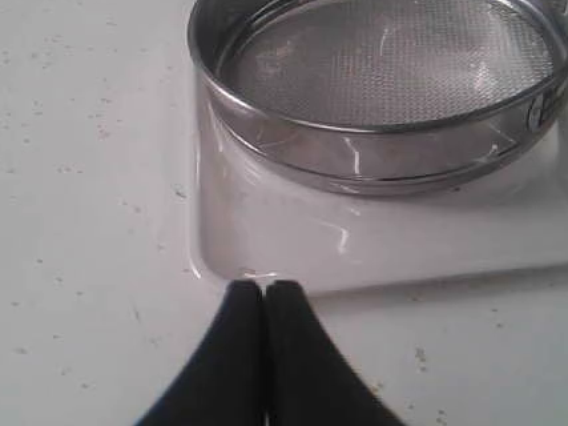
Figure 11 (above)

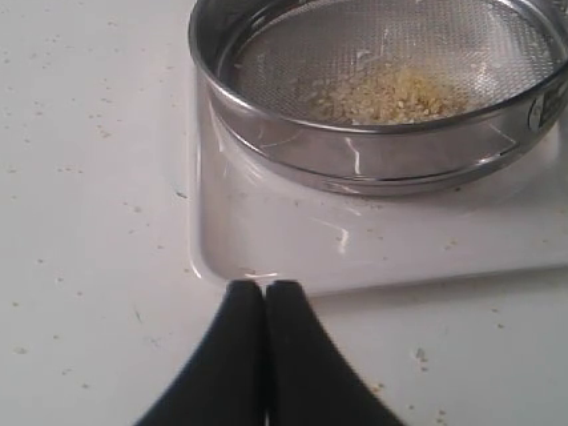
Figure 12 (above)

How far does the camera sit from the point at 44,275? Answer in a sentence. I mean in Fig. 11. I'd estimate 0.298 meters.
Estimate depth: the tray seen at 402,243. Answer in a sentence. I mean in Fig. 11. That's 0.303 meters.
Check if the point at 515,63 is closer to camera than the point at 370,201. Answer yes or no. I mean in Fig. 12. no
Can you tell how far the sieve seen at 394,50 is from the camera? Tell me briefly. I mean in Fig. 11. Somewhere near 0.393 meters.
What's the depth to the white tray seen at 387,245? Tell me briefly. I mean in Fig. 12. 0.302 meters, roughly.
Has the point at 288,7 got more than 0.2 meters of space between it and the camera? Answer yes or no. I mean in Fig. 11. yes
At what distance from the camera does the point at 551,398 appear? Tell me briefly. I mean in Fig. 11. Roughly 0.253 meters from the viewpoint.
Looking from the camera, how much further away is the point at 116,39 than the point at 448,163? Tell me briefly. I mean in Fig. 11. Roughly 0.142 meters.
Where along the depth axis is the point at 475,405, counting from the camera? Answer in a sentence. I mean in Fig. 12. I'd say 0.252 meters.
